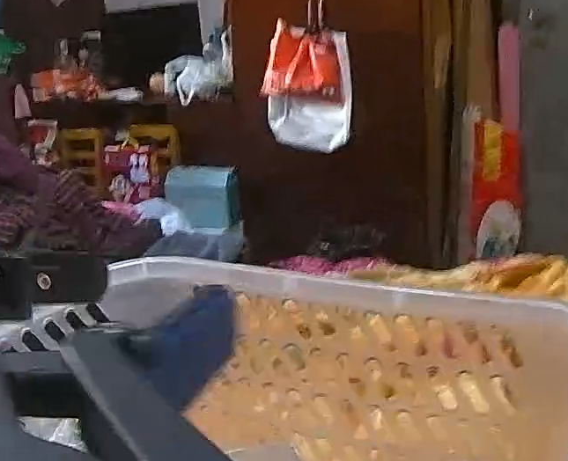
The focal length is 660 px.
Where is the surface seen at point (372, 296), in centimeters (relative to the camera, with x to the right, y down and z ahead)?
(4.5, 3.4, 33.3)

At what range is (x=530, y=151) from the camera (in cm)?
250.4

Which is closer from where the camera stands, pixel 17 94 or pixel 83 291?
pixel 83 291

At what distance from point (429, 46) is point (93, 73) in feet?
5.572

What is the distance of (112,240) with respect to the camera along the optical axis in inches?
64.06

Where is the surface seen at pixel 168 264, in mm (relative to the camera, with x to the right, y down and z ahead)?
(-71, 21, 397)

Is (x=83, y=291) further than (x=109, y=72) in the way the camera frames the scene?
No

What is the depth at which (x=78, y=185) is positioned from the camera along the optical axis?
5.322ft

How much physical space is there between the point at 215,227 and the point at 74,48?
136.3 centimetres

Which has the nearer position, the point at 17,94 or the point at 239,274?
the point at 239,274

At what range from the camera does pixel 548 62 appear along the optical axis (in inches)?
93.97

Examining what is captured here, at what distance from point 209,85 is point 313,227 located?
0.738 metres

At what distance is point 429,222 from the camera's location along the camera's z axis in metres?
2.439

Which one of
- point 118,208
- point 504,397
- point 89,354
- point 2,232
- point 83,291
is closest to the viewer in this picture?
point 89,354

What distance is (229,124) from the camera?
2671 mm

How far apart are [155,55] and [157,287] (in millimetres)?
2801

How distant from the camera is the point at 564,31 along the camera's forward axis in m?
2.324

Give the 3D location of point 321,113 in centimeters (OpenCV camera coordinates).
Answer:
(13.8, -43.4, 242.7)

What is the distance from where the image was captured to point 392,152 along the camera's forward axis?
2.419m

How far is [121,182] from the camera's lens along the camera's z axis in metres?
2.709

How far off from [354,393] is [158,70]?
284.5 centimetres

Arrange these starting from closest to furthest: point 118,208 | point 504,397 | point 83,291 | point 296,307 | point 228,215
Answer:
point 83,291, point 504,397, point 296,307, point 118,208, point 228,215

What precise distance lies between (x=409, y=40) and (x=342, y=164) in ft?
1.781
